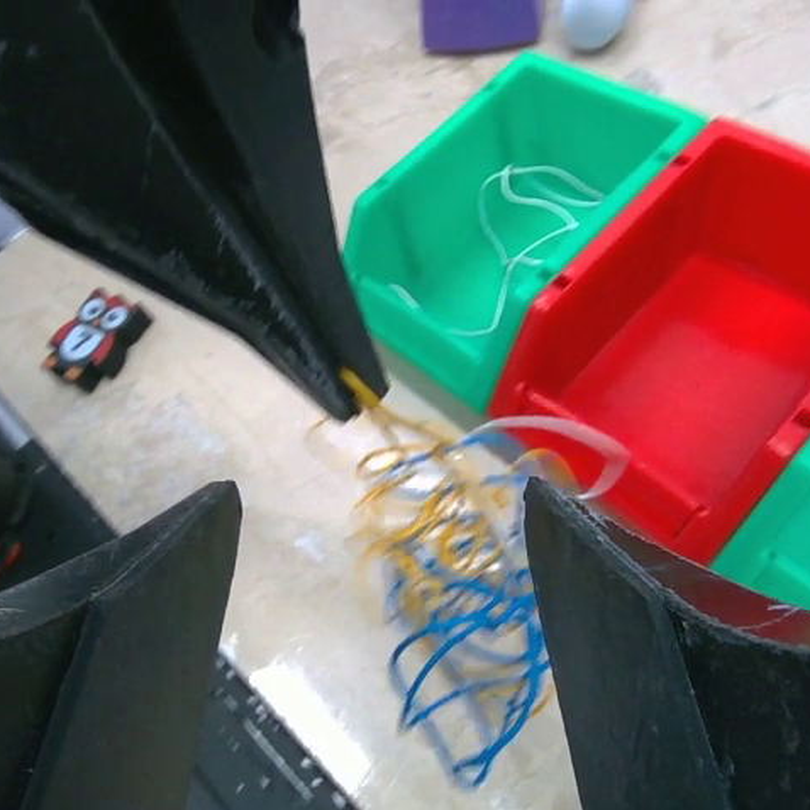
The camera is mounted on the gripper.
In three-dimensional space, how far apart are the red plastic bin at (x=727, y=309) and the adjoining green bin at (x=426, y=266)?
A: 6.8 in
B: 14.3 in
A
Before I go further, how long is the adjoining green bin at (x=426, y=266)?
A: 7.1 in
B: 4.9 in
A
